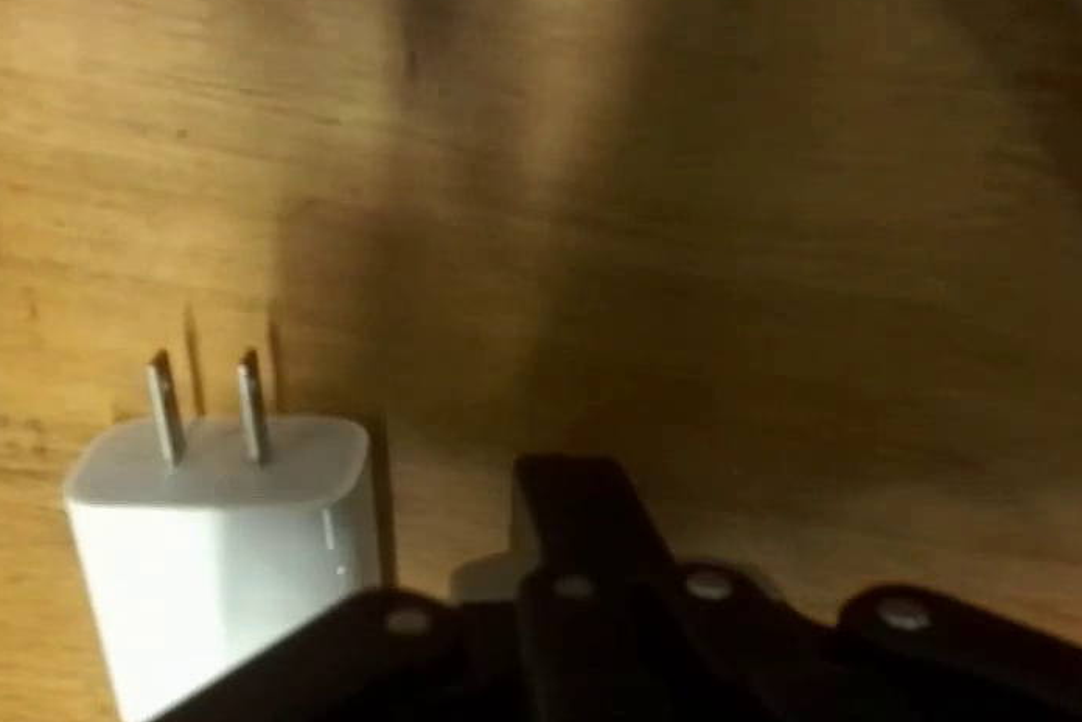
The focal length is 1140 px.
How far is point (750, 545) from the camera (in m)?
0.18
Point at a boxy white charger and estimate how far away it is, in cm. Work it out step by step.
Pixel: (219, 508)
Endpoints: (79, 557), (370, 482)
Span in the image = sqrt((370 - 79)**2 + (557 - 482)**2) = 301 px
True span ~ 4.3 cm
Depth = focal length * true span / span in the image = 1140 * 4.3 / 301 = 16.3 cm
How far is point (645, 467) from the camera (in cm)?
17.2
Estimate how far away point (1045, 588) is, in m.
0.17
